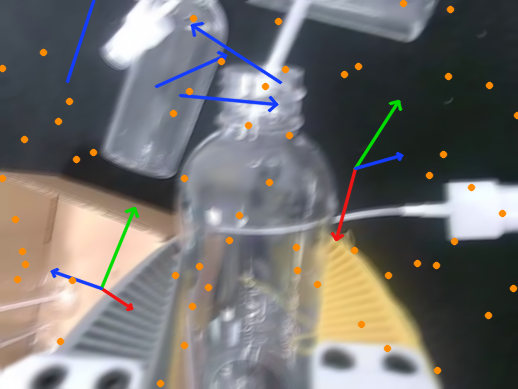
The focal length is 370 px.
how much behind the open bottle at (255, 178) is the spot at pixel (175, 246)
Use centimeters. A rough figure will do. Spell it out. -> Three centimetres.
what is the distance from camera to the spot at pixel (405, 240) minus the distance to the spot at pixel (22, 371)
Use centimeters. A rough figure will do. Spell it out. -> Nine centimetres.
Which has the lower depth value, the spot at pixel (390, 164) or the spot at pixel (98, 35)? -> The spot at pixel (390, 164).
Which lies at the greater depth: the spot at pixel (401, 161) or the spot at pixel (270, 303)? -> The spot at pixel (401, 161).
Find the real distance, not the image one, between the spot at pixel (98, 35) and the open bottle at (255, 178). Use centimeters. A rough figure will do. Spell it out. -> Twenty-six centimetres.
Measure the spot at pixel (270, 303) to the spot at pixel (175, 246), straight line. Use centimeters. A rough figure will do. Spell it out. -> Five centimetres.
